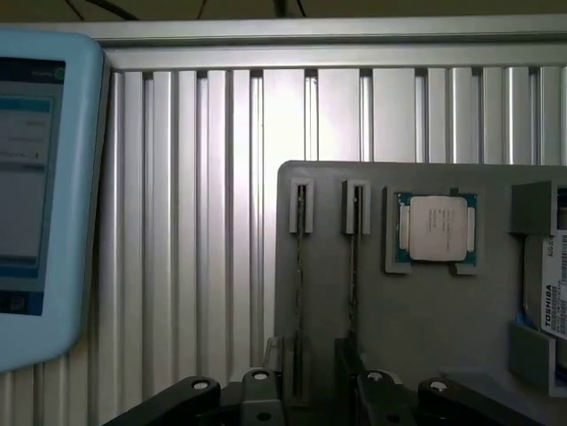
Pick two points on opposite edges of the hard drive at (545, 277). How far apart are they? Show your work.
Actual size ≈ 5.7 cm
Opposite edges: (545, 237), (545, 331)
Size in the image = 331 - 237 = 94 px
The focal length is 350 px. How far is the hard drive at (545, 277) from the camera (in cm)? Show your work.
Depth = focal length × actual size / size in the image = 350 × 5.7 / 94 = 21.2 cm
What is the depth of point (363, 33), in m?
0.25
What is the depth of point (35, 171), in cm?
22.4
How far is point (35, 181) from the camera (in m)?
0.22
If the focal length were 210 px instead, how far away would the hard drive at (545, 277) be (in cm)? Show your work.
Depth = focal length × actual size / size in the image = 210 × 5.7 / 94 = 12.7 cm
